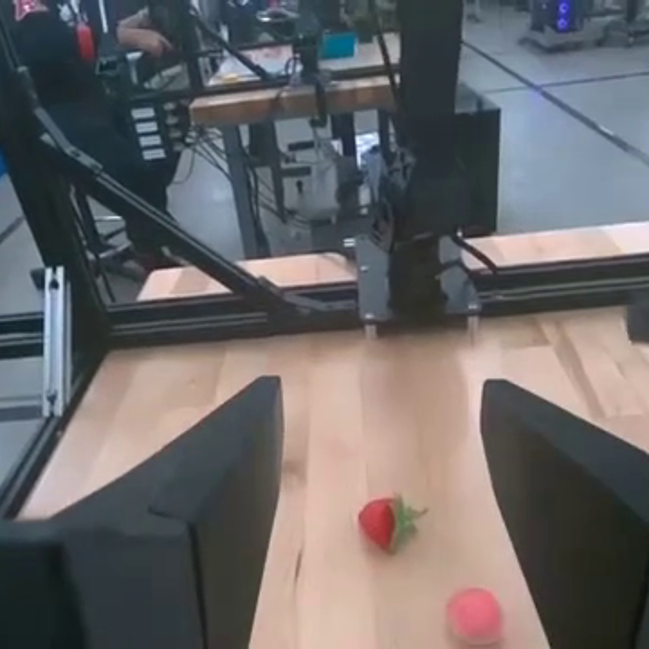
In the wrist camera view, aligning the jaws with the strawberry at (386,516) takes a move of three centimetres right and twenty centimetres down.
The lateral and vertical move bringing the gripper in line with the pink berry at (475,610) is seven centimetres right and twenty-one centimetres down.
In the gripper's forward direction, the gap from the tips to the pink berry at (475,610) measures sixteen centimetres.
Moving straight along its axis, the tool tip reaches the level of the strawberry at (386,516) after twenty-three centimetres.
